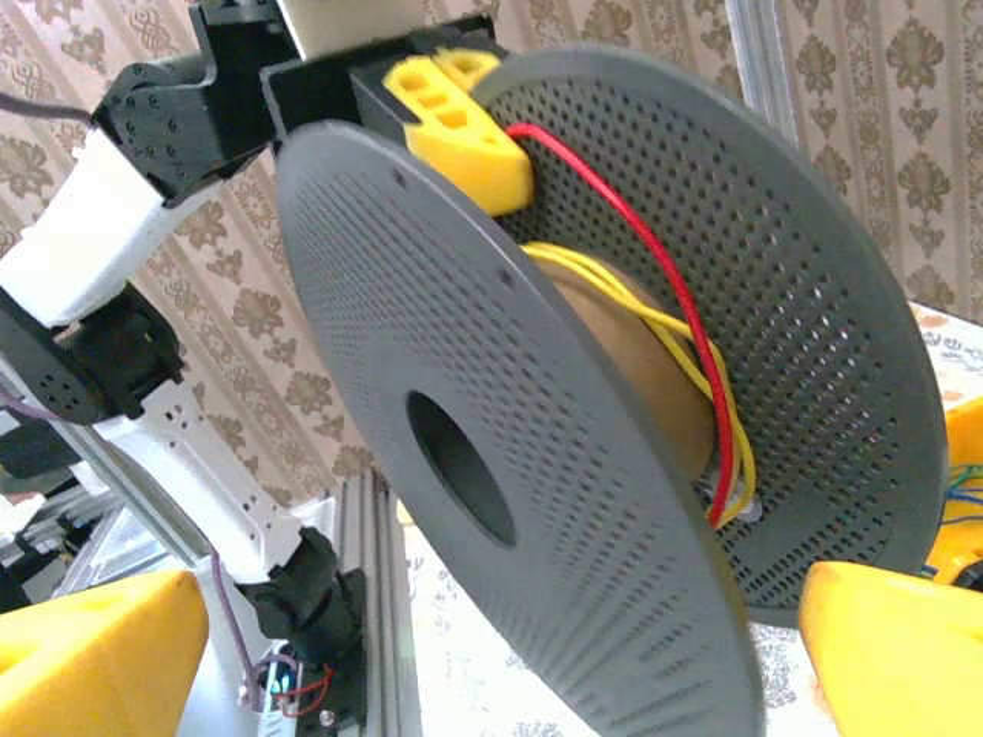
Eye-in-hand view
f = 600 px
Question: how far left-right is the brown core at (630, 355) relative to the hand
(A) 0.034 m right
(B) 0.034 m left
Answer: (A) 0.034 m right

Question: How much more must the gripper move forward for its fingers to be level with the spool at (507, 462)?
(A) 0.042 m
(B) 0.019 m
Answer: (A) 0.042 m

